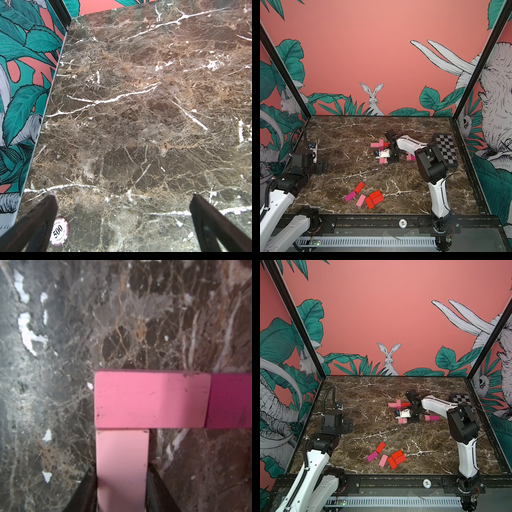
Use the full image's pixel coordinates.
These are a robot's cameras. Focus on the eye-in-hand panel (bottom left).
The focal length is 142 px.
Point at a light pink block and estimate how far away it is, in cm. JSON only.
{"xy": [122, 463], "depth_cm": 8.1}
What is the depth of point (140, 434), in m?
0.08
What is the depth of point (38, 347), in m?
0.08
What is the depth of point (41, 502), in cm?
10.0
